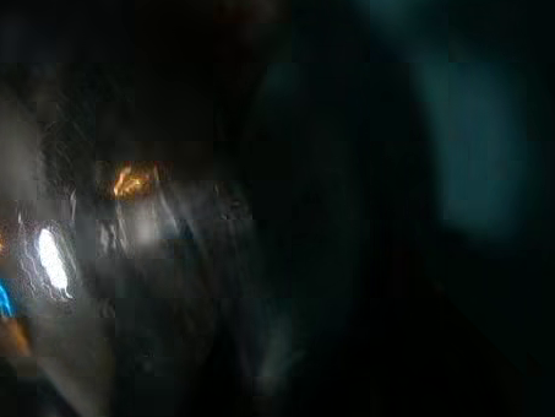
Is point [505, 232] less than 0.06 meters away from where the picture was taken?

No.

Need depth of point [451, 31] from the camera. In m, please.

Around 0.099 meters.

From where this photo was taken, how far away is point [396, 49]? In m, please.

Around 0.104 meters.

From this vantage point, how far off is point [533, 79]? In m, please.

Around 0.092 meters.

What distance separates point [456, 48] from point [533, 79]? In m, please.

Around 0.016 meters.

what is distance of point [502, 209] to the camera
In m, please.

Around 0.094 meters.

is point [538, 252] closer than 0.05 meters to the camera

No.

